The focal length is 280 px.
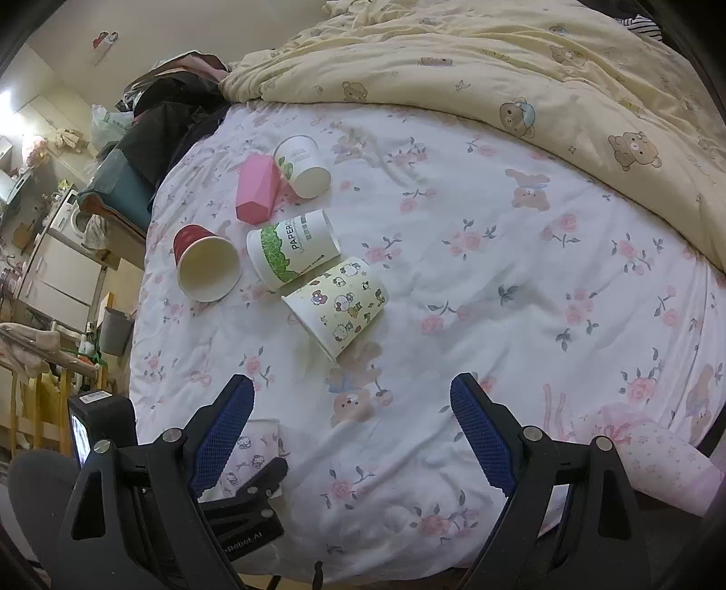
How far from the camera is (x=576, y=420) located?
0.469 ft

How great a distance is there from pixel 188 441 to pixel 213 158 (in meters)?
0.654

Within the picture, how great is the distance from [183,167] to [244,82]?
1.147 ft

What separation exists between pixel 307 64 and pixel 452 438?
2.261ft

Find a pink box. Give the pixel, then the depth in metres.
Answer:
(257, 189), 0.349 metres

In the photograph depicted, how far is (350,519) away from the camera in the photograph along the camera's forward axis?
0.176 meters

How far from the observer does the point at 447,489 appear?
168 millimetres

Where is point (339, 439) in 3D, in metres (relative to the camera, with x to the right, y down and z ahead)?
(-0.010, 0.115, 0.215)

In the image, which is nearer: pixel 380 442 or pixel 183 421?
pixel 380 442

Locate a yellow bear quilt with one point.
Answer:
[522,68]

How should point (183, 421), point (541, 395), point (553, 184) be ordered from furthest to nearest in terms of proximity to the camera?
point (183, 421) → point (553, 184) → point (541, 395)

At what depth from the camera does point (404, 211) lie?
0.297 meters

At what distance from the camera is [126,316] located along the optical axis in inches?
50.56

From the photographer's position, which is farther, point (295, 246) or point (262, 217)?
point (262, 217)

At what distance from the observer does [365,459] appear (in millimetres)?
200

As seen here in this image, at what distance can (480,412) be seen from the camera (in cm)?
8.5

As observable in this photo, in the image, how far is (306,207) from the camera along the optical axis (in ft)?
1.194

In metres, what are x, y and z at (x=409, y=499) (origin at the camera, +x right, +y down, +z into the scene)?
(0.045, 0.152, 0.173)

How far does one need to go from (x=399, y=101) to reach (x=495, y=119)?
0.546 ft
